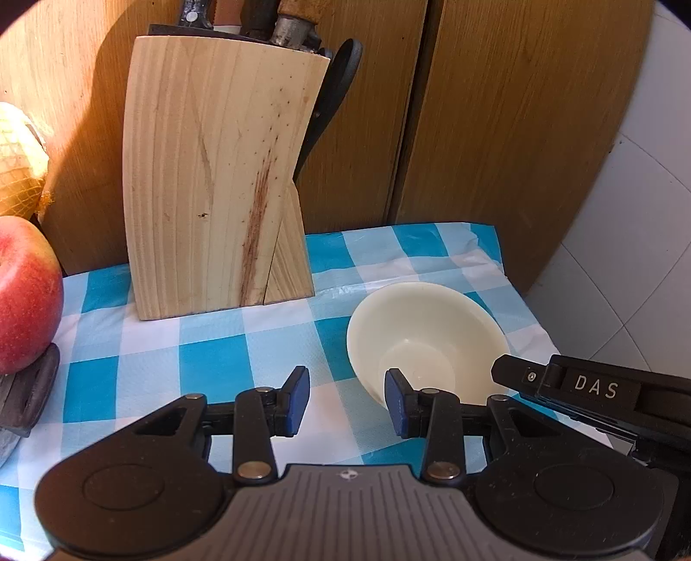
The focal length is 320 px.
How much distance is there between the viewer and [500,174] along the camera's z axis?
1.097 feet

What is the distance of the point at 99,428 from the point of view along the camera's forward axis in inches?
6.62

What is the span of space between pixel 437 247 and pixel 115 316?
336 millimetres

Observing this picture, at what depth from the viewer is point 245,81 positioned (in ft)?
0.447

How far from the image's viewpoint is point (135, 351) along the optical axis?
0.710ft

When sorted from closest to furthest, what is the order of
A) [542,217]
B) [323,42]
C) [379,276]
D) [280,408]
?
[280,408] → [323,42] → [379,276] → [542,217]

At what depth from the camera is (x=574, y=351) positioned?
19.84 inches

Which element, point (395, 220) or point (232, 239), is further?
point (395, 220)

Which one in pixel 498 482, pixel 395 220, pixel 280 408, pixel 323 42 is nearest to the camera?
pixel 498 482

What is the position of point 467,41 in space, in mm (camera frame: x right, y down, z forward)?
(104, -227, 200)

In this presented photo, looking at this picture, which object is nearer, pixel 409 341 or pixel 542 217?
pixel 409 341

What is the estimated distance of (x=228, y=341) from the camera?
9.33 inches

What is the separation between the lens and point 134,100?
0.119 meters

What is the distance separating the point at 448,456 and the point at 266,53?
0.615 feet

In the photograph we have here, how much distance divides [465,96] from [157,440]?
0.331 meters

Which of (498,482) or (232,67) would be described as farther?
(232,67)

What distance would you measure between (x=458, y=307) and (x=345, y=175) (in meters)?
0.161

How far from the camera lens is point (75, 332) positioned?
21.4 cm

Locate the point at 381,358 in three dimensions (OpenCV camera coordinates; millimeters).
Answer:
(24, 43, 231)

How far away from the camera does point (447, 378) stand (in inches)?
9.35

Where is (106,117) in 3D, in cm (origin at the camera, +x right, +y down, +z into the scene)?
(-18.8, -14.2, 16.6)

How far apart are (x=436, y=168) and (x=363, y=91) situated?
11.8 cm

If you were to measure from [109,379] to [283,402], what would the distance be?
192 mm
